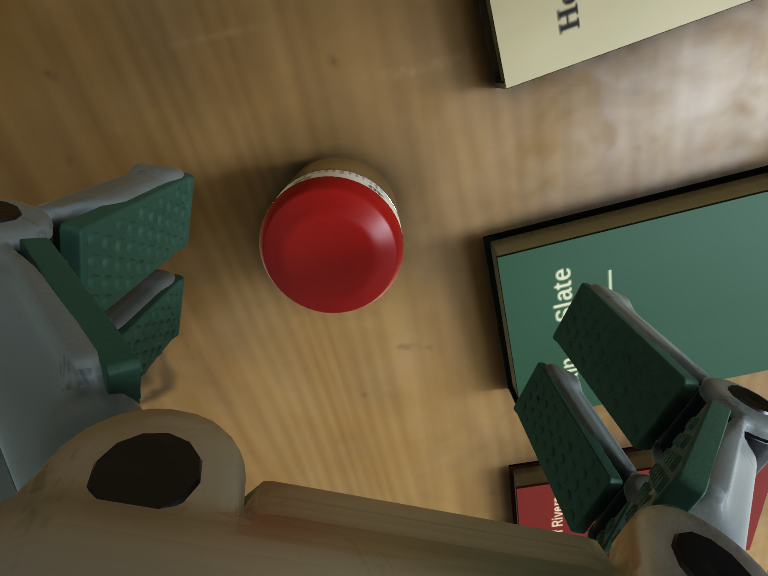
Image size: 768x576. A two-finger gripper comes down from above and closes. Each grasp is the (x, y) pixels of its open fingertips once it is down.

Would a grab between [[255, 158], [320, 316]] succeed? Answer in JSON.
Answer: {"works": true}

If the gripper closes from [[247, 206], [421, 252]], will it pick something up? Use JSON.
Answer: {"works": true}

